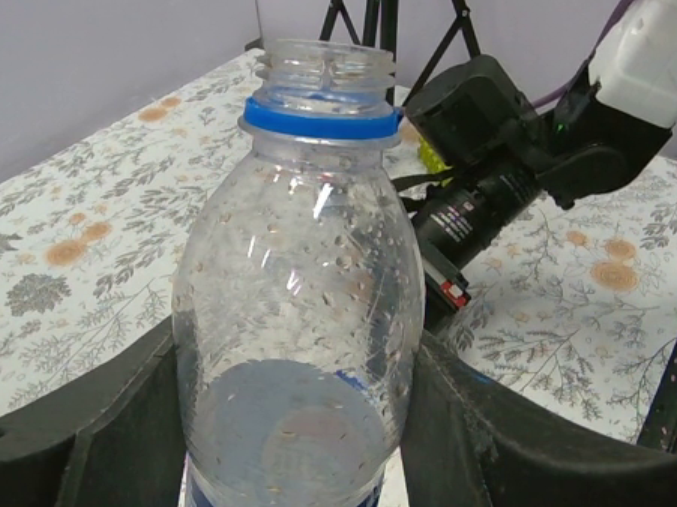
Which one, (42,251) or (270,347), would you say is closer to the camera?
(270,347)

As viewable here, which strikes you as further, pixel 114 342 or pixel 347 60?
pixel 114 342

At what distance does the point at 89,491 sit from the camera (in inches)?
2.89

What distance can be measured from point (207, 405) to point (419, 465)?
0.144 ft

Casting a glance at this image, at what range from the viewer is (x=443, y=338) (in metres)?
0.495

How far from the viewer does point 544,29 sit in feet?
2.451

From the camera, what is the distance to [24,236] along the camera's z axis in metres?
0.607

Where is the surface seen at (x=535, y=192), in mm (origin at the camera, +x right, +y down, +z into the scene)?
(146, -45, 449)

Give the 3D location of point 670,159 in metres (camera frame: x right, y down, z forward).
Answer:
(0.378, -0.107, 0.693)

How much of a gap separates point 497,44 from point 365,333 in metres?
0.762

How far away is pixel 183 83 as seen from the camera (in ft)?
2.941

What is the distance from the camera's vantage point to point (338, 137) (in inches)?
4.41

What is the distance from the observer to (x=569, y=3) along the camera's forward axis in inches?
28.18

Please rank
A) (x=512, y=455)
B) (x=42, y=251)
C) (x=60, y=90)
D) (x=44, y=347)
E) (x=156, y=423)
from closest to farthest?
(x=512, y=455) < (x=156, y=423) < (x=44, y=347) < (x=42, y=251) < (x=60, y=90)

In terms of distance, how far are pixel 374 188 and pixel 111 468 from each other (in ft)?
0.229

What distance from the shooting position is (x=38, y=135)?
2.368 feet

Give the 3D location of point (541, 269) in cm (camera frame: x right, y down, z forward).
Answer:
(18.7, 1.5, 55.7)

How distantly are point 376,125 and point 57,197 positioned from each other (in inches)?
25.21

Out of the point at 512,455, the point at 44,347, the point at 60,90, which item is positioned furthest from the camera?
the point at 60,90

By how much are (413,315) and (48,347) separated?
0.457 meters

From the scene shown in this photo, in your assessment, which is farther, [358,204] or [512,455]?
[358,204]

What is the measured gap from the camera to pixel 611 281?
54.4 cm

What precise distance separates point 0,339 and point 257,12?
2.282ft
